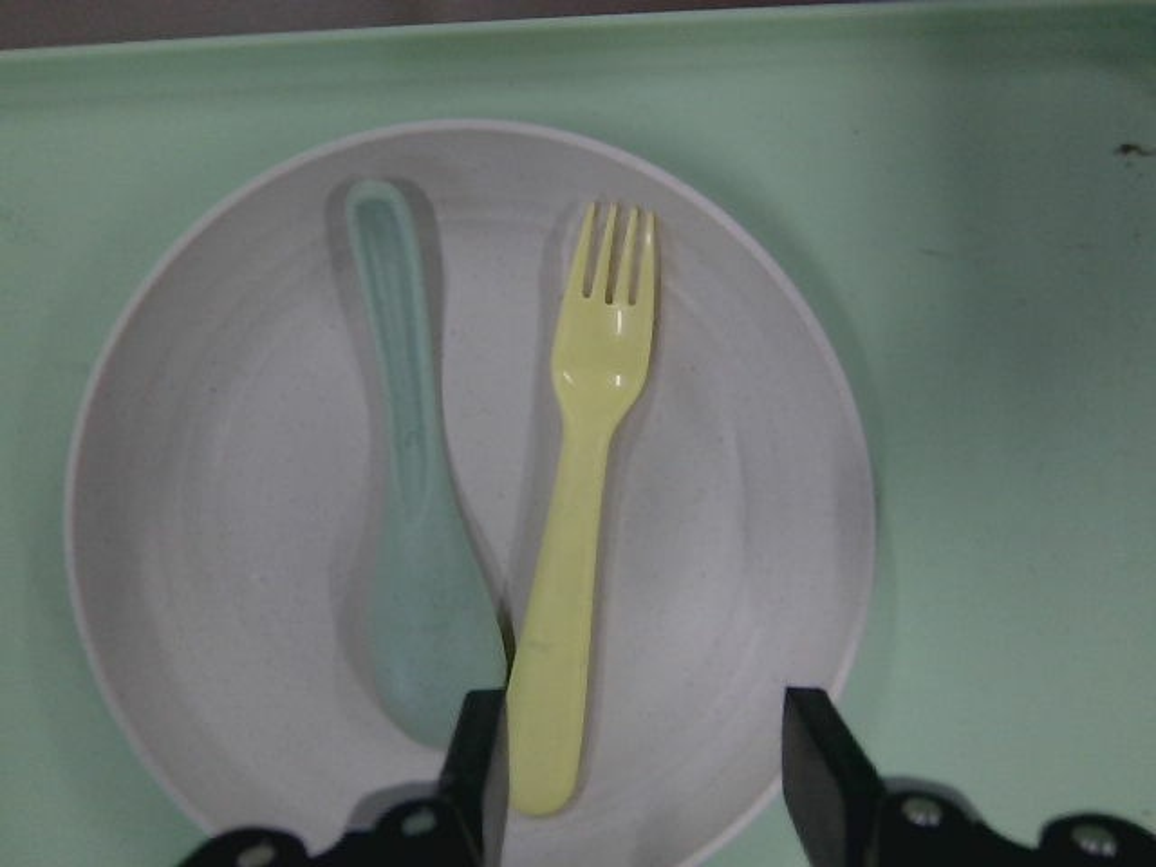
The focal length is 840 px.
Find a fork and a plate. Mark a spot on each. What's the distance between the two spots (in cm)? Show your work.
Fork: pixel (600, 360), depth ≈ 22.5 cm
Plate: pixel (226, 477), depth ≈ 23.1 cm
Difference across the image ≈ 10.7 cm
Depth difference = 23.1 - 22.5 = 0.6 cm
Straight-line distance = √(difference across the image² + depth difference²) = √(10.7² + 0.6²) = 10.7 cm
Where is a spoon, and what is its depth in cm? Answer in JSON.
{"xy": [436, 636], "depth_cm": 23.0}
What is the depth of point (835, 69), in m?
0.231
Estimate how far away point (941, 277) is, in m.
0.232
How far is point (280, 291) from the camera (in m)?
0.227
